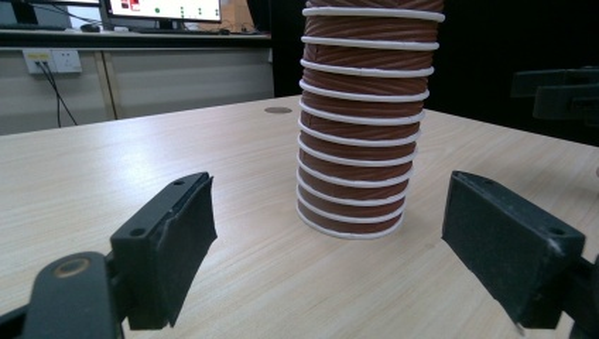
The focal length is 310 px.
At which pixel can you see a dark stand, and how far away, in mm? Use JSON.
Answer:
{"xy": [561, 91], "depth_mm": 217}

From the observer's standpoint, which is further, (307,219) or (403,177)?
(307,219)

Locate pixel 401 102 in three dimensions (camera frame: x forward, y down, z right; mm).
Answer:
(182, -40, 61)

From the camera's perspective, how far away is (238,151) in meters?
0.360

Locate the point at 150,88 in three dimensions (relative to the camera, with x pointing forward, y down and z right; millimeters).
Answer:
(1478, -395, -723)

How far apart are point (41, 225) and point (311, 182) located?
0.643 ft

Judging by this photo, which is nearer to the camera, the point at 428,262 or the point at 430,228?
the point at 428,262

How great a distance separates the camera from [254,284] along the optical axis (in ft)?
0.576

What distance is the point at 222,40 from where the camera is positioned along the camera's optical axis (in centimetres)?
159.0

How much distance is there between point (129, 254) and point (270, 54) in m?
1.894

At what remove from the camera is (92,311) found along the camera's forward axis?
0.050 metres

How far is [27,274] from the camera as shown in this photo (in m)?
0.176

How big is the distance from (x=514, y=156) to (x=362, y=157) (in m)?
0.298

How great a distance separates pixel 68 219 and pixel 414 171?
0.314 m

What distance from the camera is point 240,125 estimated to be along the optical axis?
45.7 centimetres

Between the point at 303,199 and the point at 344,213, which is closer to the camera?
the point at 344,213

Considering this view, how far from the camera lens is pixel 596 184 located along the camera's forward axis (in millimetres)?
317

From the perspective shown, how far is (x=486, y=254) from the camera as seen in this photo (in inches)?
3.19
